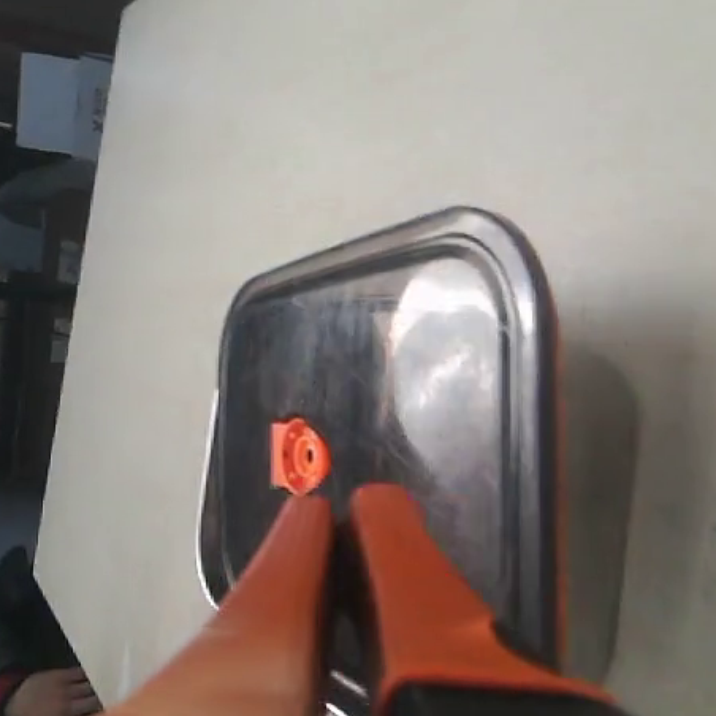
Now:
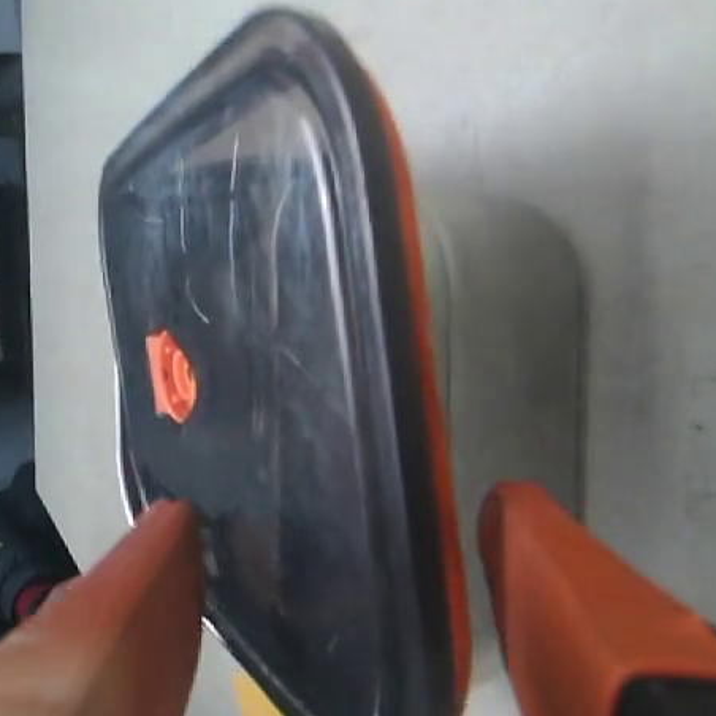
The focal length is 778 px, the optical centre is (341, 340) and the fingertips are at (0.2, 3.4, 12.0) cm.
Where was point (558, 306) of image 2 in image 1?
[618, 430]
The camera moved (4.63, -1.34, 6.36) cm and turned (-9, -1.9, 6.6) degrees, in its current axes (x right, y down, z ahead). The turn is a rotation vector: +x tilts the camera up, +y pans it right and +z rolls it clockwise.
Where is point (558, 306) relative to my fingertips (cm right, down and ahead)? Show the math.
In image 1: (618, 430)
Lens distortion: small
Without the rotation = (618, 430) rotated by (9, 1.9, -6.6) degrees = (648, 274)
Disparity in x = 648 - 558 = 90 px
Pixels from centre = 648 - 341 = 307 px
Depth = (focal length · move right - pixels from centre · move ahead) / disparity = (778 · 4.63 - 307 · 6.36) / 90 = (3602.14 - 1952.52) / 90 = 1649.62 / 90 = 18.3 cm
Right of the camera = (x - centre x) · depth / focal length = (558 - 341) · 18.3 / 778 = 5.1 cm
Down from the camera = (y - centre y) · depth / focal length = (306 - 340) · 18.3 / 778 = -0.8 cm
Offset = (right, down, depth) - fingertips = (5.1, -0.8, 18.3) - (0.2, 3.4, 12.0) = (4.9, -4.2, 6.3) cm
Between the fingers? no
